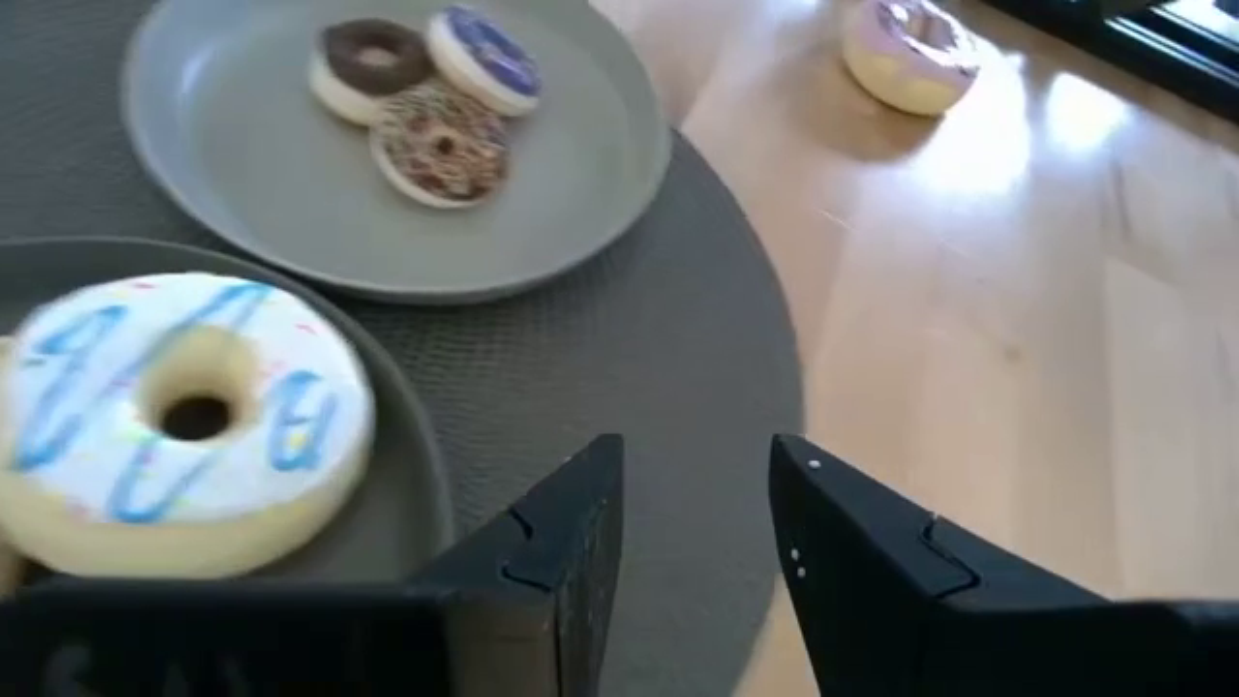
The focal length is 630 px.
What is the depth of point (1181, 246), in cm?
36.5
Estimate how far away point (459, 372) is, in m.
0.213
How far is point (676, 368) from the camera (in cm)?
23.6
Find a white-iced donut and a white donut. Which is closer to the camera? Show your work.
White-iced donut: pixel (910, 47), depth ≈ 33.6 cm
White donut: pixel (151, 490), depth ≈ 14.0 cm
Comparison: 14.0 < 33.6
Closer to the camera: white donut
